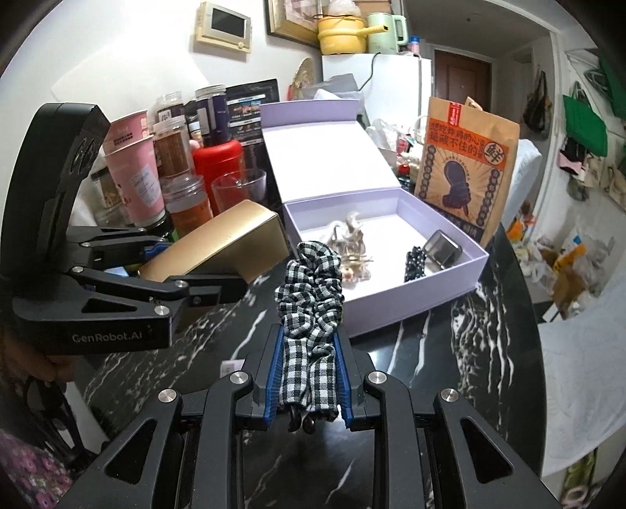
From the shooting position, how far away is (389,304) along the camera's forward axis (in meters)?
0.229

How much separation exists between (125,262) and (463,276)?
1.112ft

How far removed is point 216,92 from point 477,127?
0.422m

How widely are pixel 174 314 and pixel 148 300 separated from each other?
0.021m

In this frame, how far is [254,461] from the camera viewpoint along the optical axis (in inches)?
5.84

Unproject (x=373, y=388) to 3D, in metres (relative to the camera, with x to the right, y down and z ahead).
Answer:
(0.022, 0.041, 0.072)

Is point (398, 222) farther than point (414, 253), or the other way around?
point (398, 222)

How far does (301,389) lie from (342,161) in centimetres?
41.0

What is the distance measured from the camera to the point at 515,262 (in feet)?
1.034

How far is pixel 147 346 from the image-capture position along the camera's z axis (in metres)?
0.083

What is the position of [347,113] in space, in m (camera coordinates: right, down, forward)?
(0.089, -0.349, 0.462)

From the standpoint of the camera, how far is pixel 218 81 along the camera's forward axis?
1.673 feet

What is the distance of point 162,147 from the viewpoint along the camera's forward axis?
30.8cm

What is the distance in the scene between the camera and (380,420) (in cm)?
6.0

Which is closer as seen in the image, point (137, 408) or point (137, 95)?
point (137, 408)

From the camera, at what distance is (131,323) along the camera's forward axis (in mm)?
75

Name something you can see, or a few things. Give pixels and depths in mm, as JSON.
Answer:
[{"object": "black-and-white checked scrunchie", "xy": [311, 302], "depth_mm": 119}, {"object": "dotted scrunchie", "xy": [413, 260], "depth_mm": 295}, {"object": "lilac box", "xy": [450, 281], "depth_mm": 243}, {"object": "small dark metal case", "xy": [444, 249], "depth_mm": 291}, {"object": "brown paper bag", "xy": [465, 173], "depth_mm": 294}, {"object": "gold box", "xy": [219, 244], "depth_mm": 137}]

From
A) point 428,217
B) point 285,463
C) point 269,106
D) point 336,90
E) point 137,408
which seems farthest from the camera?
point 336,90
